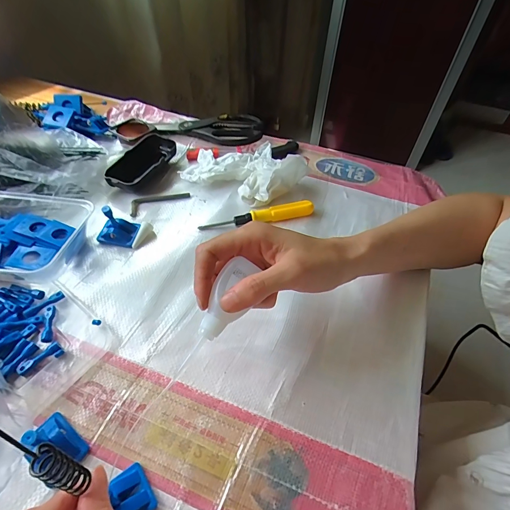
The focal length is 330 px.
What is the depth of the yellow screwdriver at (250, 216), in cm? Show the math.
Opposite edges: (198, 229), (313, 206)
Real span across the line of sight ≈ 14.6 cm
Span in the image = √((313 - 198)² + (229 - 206)²) = 117 px
Distance = focal length × real span / span in the image = 330 × 14.6 / 117 = 41.2 cm
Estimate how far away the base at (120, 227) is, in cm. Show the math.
Opposite edges: (102, 207), (132, 248)
Real span across the line of sight ≈ 5.8 cm
Span in the image = √((132 - 102)² + (248 - 207)²) = 51 px
Distance = focal length × real span / span in the image = 330 × 5.8 / 51 = 37.5 cm
